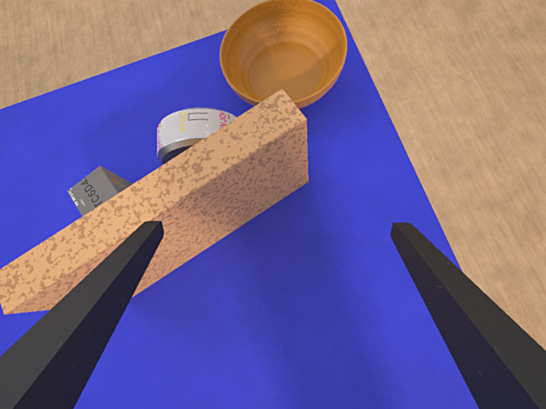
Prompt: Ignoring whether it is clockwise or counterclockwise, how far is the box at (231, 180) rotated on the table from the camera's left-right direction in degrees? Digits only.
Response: 33

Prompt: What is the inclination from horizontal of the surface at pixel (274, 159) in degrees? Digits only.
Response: 90

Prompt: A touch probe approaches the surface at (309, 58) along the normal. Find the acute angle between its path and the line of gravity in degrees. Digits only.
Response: 0

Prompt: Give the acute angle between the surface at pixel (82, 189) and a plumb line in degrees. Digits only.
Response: 90

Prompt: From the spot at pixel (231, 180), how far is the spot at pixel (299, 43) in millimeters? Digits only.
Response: 226

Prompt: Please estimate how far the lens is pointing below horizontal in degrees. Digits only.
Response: 74

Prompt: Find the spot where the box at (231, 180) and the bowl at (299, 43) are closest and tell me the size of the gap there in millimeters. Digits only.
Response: 40

